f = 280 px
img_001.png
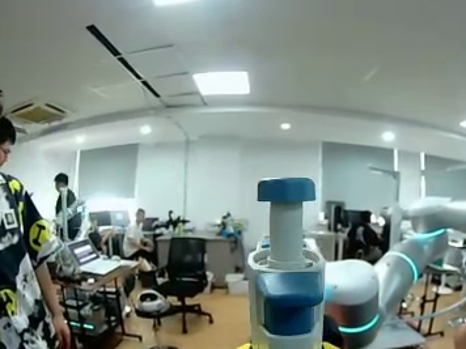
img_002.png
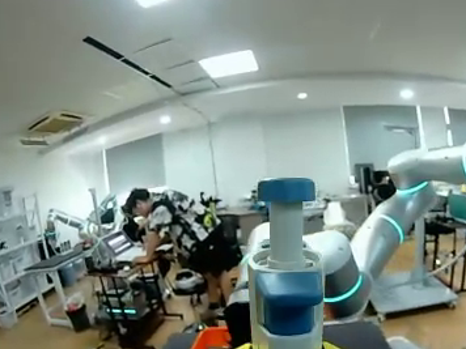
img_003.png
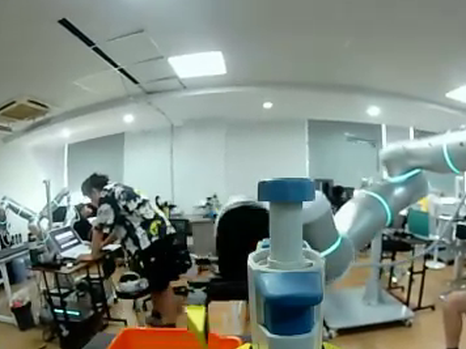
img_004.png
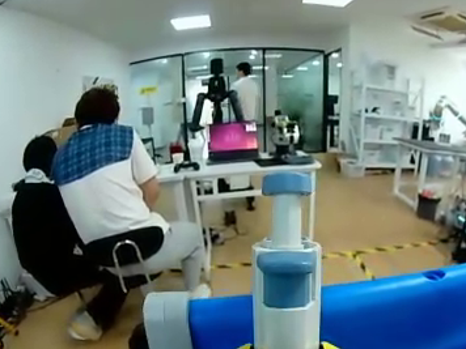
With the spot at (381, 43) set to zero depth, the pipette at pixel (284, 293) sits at -3.8 m.
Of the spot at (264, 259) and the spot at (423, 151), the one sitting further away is the spot at (423, 151).
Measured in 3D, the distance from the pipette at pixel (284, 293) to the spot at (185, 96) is 5.4 m.
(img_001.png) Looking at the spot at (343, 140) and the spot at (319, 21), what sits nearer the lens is the spot at (319, 21).
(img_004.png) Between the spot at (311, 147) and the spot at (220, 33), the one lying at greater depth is the spot at (311, 147).
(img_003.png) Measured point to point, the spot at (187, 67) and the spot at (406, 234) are 2.9 m apart.
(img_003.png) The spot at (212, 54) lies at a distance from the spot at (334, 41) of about 1.2 m.
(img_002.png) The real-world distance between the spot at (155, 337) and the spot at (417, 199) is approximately 2.4 m.
